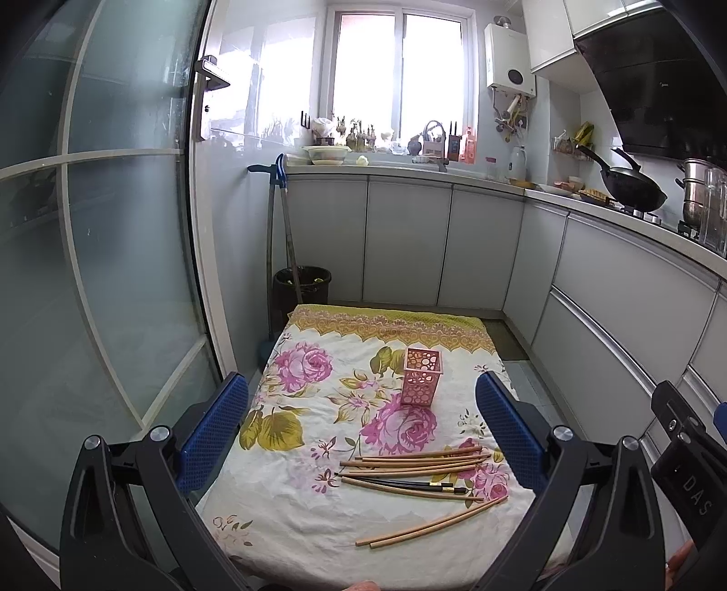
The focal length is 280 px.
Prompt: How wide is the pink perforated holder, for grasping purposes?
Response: 71 mm

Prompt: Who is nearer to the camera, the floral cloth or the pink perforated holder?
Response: the floral cloth

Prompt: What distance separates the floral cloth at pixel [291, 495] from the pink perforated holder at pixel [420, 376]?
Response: 328 mm

